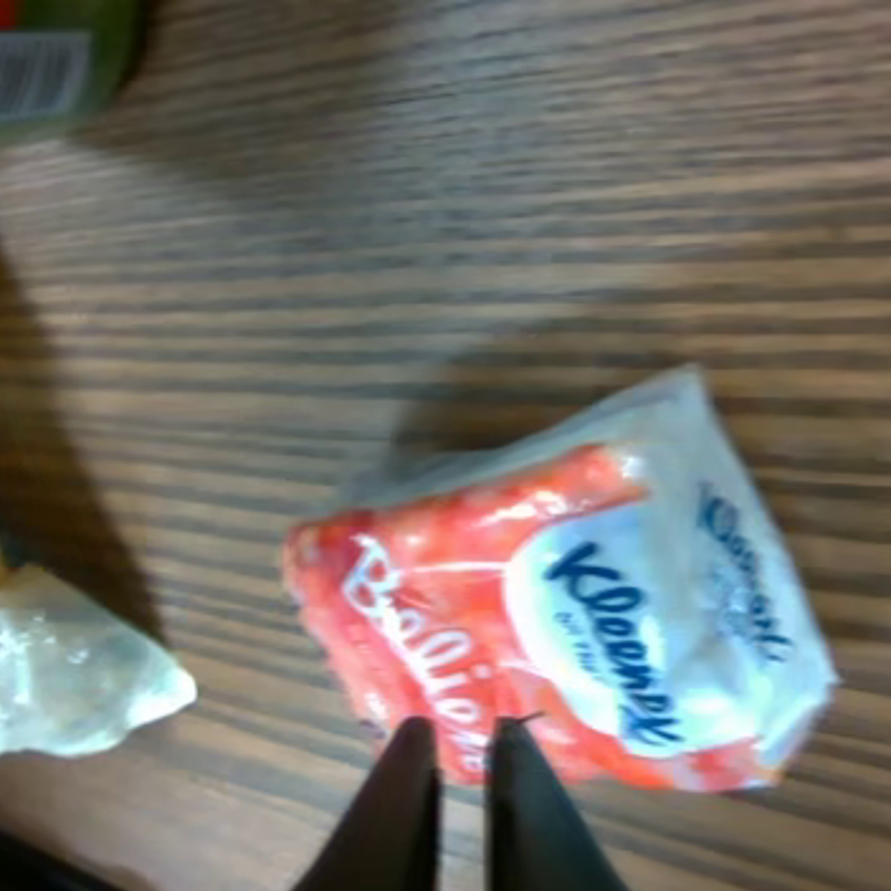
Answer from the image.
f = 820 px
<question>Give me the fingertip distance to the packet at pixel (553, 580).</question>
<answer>2.3 centimetres</answer>
